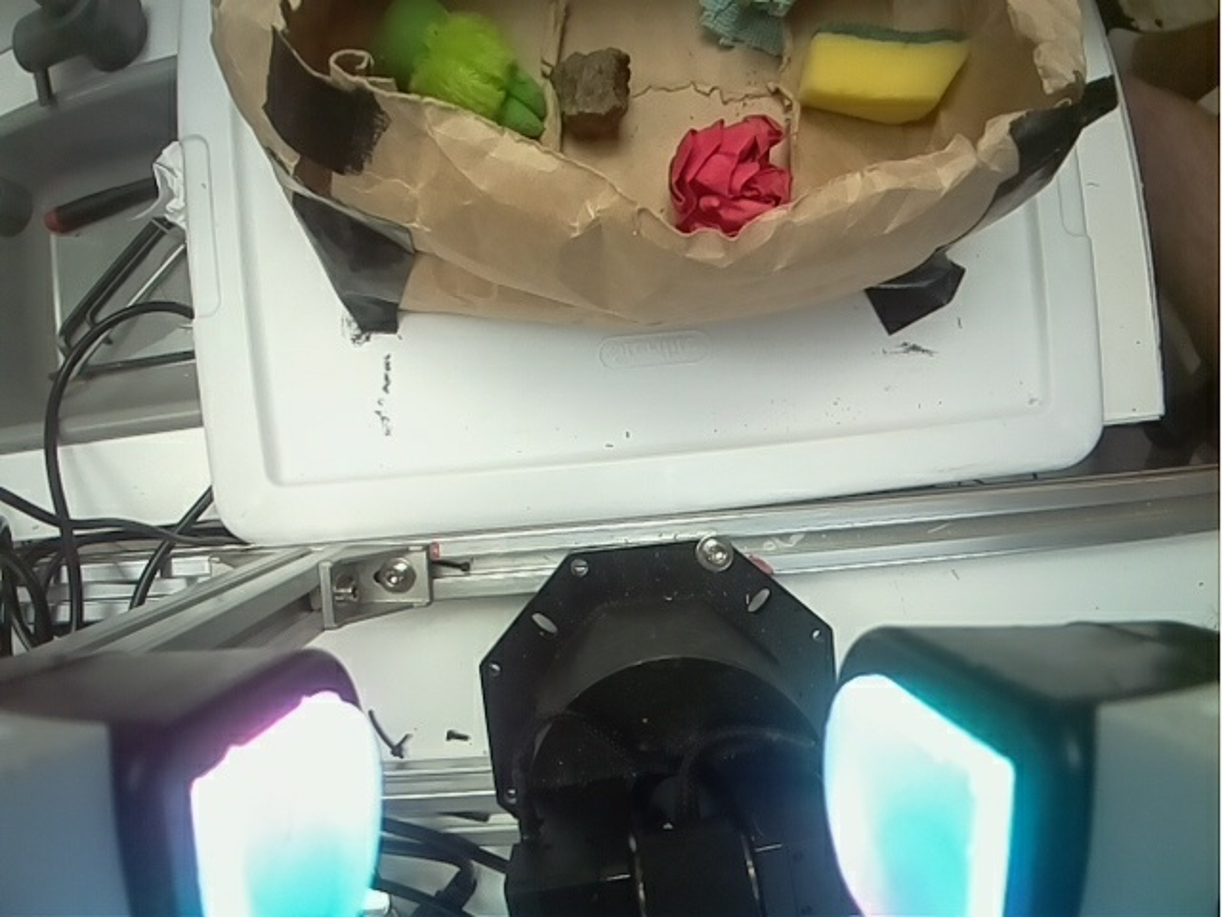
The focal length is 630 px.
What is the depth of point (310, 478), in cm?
29.7
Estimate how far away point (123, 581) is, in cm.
32.2
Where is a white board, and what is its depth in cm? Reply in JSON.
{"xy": [669, 411], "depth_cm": 29.1}
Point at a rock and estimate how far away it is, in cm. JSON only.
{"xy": [592, 88], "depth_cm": 25.2}
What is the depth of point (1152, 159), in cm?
28.2
